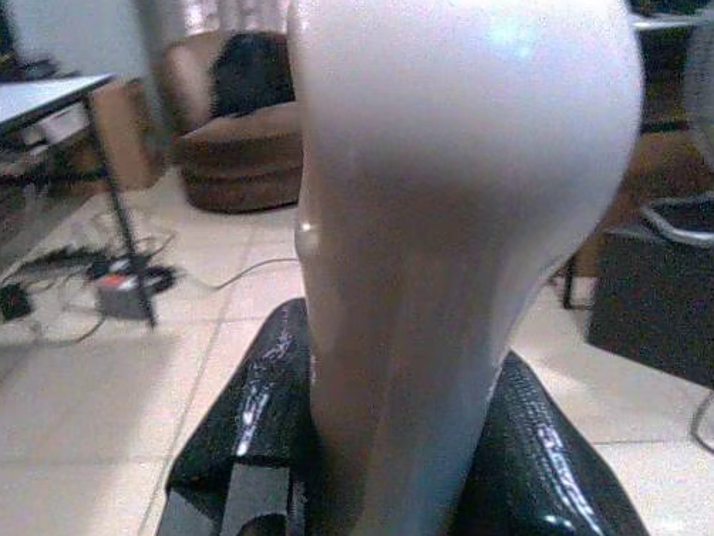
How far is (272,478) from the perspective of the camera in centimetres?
5.9

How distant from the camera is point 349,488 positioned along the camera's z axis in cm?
6.4

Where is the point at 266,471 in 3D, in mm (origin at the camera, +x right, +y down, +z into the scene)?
(-9, 21, 59)

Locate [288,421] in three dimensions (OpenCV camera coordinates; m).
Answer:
(-0.008, 0.017, 0.063)

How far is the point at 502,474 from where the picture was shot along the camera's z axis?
6.4 cm

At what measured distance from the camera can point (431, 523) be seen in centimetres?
7.0

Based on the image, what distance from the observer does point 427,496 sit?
2.56 inches

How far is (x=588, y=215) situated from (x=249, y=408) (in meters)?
0.04

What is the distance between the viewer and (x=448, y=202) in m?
0.06

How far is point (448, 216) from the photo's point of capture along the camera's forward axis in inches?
2.36

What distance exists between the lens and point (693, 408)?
111.9 cm

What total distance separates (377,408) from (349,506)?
1.7 cm

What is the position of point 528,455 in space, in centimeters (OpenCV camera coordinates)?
(1.9, 2.1, 6.4)

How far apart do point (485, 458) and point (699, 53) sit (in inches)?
45.52

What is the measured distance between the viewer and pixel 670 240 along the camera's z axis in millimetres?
1123
